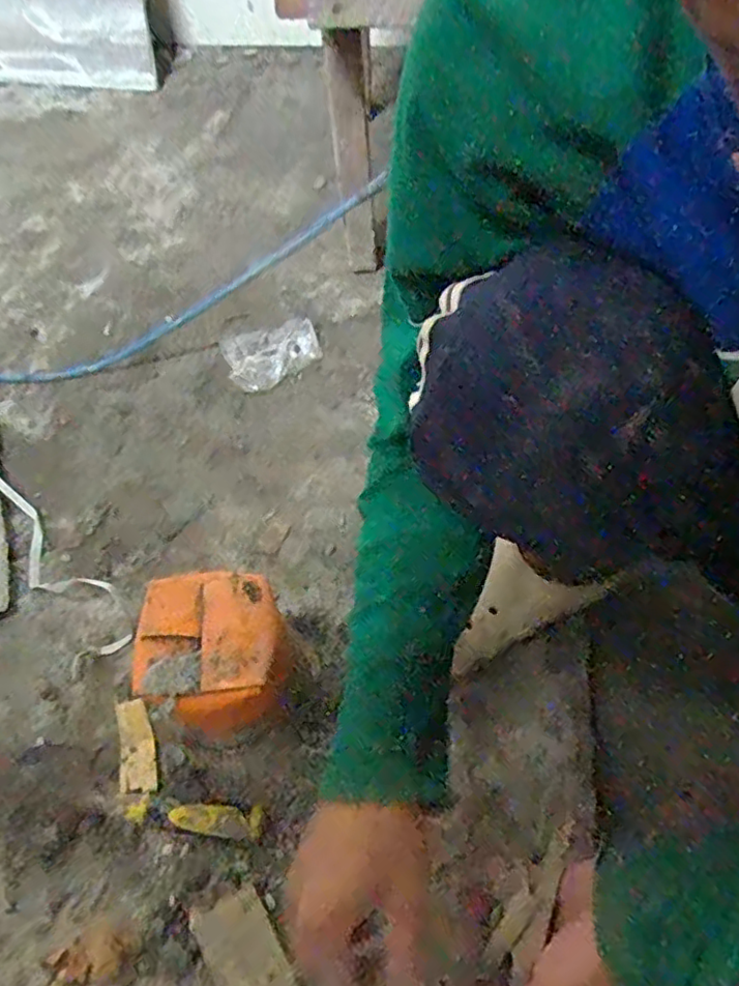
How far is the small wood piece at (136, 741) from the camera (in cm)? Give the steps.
Endpoints: (135, 698), (139, 793)
True size ≈ 8.0 cm
Apparent size = √((139 − 135)² + (793 − 698)²) = 95 px
Focal length ≈ 650 px
Depth = focal length × true size / apparent size = 650 × 8.0 / 95 = 54.7 cm
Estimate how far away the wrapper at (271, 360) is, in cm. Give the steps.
Endpoints: (228, 374), (321, 349)
True size ≈ 12.2 cm
Apparent size = √((321 − 228)² + (374 − 349)²) = 96 px
Depth = focal length × true size / apparent size = 650 × 12.2 / 96 = 82.6 cm
